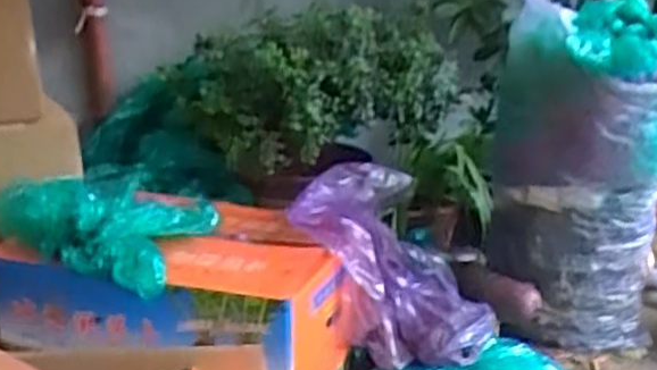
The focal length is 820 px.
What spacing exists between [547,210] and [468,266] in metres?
0.33

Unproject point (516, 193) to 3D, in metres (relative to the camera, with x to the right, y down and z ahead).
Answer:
(0.291, 0.013, 1.258)

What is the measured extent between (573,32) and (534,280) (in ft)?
1.32

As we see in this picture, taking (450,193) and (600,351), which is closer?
(600,351)

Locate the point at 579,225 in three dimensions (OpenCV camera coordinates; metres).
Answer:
(0.380, 0.061, 1.226)

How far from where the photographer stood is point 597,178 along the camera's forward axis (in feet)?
3.89

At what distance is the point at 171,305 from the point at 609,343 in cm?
70.4

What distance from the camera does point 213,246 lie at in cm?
125.8

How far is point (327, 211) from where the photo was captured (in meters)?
1.22

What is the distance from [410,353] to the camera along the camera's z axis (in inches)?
50.52

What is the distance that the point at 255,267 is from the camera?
118.6 cm

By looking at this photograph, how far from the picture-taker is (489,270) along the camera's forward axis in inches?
54.89

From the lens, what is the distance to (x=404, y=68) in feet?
4.58

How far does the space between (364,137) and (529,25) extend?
48.5 centimetres

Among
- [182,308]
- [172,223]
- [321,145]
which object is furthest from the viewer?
[321,145]

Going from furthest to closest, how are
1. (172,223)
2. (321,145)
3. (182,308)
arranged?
(321,145) > (172,223) > (182,308)

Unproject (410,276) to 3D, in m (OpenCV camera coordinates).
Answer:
(0.126, 0.140, 1.252)

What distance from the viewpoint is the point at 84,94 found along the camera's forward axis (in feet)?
6.94

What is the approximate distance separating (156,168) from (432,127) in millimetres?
614

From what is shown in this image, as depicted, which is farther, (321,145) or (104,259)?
(321,145)

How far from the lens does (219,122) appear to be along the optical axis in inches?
66.24

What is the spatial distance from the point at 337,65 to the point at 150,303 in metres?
0.47

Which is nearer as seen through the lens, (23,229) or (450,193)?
(23,229)
